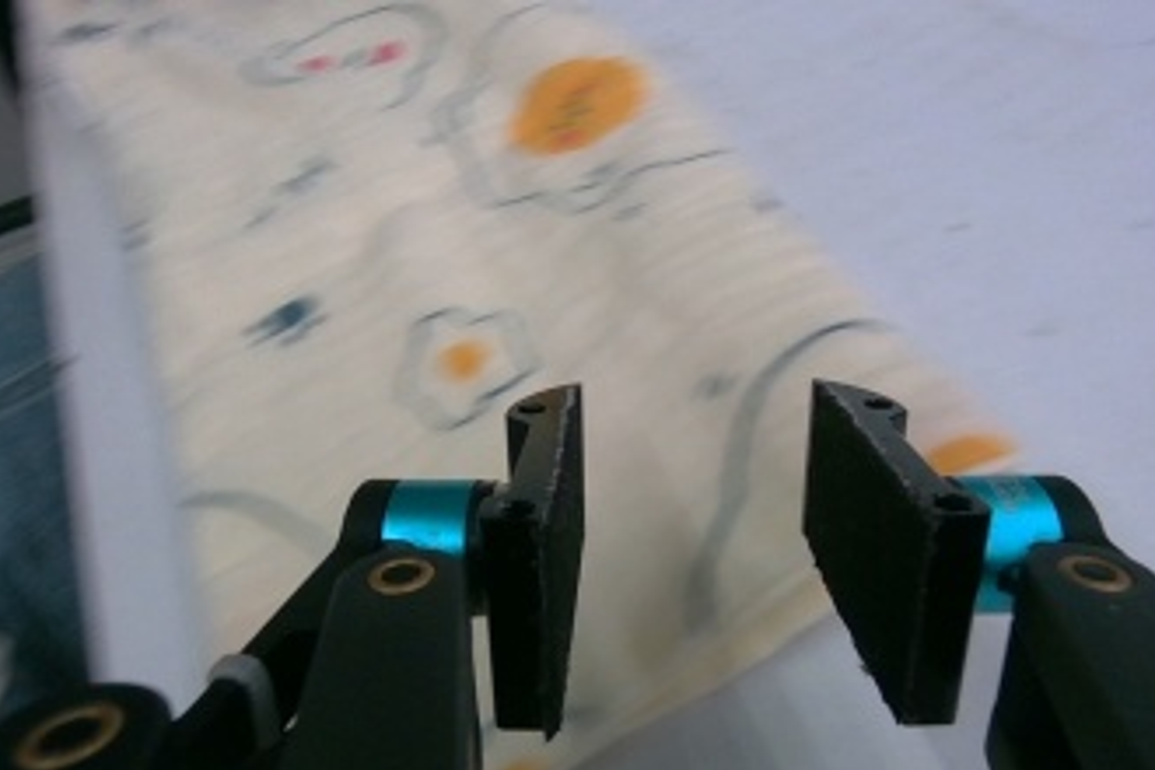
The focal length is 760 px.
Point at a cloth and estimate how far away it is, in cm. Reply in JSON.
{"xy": [453, 225], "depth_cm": 19.1}
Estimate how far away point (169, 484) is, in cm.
16.1
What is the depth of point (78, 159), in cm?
23.4
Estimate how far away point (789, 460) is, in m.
0.142
